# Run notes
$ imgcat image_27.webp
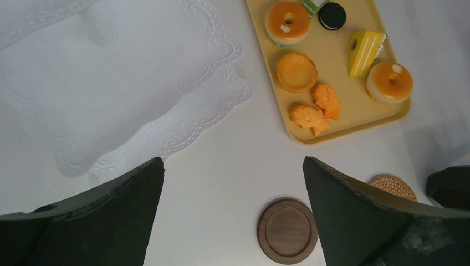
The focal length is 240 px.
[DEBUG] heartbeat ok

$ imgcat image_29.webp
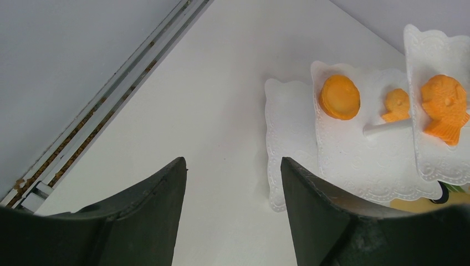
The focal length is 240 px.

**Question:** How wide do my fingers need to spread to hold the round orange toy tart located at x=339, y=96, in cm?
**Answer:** 5.4 centimeters

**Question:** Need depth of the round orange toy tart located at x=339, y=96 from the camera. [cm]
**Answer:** 30.4 centimeters

